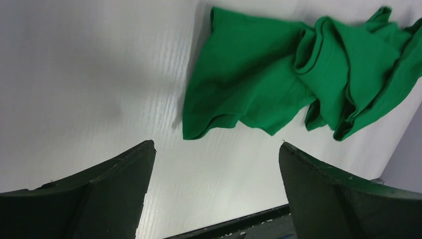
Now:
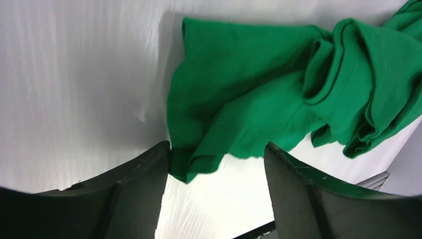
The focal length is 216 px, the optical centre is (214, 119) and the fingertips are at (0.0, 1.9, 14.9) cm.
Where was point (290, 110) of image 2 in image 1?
[286, 85]
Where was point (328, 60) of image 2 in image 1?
[312, 43]
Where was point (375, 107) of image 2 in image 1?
[353, 86]
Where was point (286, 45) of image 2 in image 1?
[282, 31]
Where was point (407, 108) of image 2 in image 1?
[380, 95]
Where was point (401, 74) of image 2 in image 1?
[372, 64]
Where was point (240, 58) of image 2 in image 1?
[250, 39]
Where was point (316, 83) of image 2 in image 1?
[304, 59]
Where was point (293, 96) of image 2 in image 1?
[288, 73]
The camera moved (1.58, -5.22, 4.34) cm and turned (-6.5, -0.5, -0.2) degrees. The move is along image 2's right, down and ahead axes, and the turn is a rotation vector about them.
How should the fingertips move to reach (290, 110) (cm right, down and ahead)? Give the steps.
In image 1: (286, 85)
Lens distortion: small
Corrected for the turn = (286, 85) rotated by (6.5, 0.5, 0.2) degrees = (290, 59)
Disparity in y = 59 - 110 = -51 px
Pixels from centre = 59 - 119 = -60 px
Depth = (focal length · move down - pixels from centre · move ahead) / disparity = (216 · (-5.22) - (-60) · 4.34) / (-51) = (-1127.52 - (-260.4)) / (-51) = -867.12 / (-51) = 17.0 cm
Right of the camera = (x - centre x) · depth / focal length = (290 - 214) · 17.0 / 216 = 6.0 cm
Down from the camera = (y - centre y) · depth / focal length = (110 - 119) · 17.0 / 216 = -0.7 cm
Offset = (right, down, depth) - fingertips = (6.0, -0.7, 17.0) - (0.0, 1.9, 14.9) = (6.0, -2.6, 2.1) cm
Is that point where the fingertips would close? no
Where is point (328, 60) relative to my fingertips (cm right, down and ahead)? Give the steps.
In image 1: (312, 43)
Lens distortion: small
Corrected for the turn = (312, 43) rotated by (6.5, 0.5, 0.2) degrees = (319, 14)
Disparity in y = 14 - 60 = -46 px
Pixels from centre = 14 - 119 = -105 px
Depth = (focal length · move down - pixels from centre · move ahead) / disparity = (216 · (-5.22) - (-105) · 4.34) / (-46) = (-1127.52 - (-455.7)) / (-46) = -671.82 / (-46) = 14.6 cm
Right of the camera = (x - centre x) · depth / focal length = (328 - 214) · 14.6 / 216 = 7.7 cm
Down from the camera = (y - centre y) · depth / focal length = (60 - 119) · 14.6 / 216 = -4.0 cm
Offset = (right, down, depth) - fingertips = (7.7, -4.0, 14.6) - (0.0, 1.9, 14.9) = (7.7, -5.9, -0.3) cm
Is that point where the fingertips would close? no
